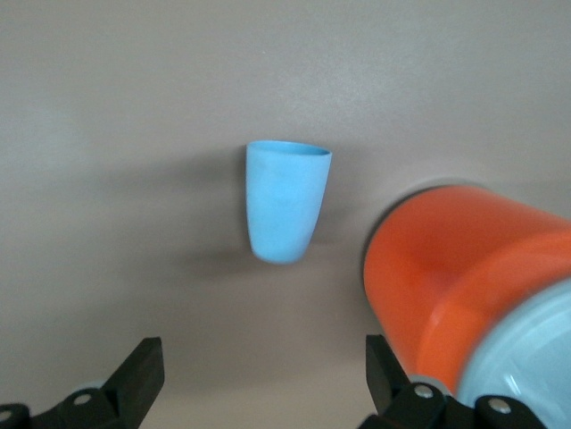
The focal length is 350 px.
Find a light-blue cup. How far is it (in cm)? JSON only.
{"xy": [286, 172], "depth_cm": 29.2}
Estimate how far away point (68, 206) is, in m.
0.35
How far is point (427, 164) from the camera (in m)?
0.34
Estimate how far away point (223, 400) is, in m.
0.41
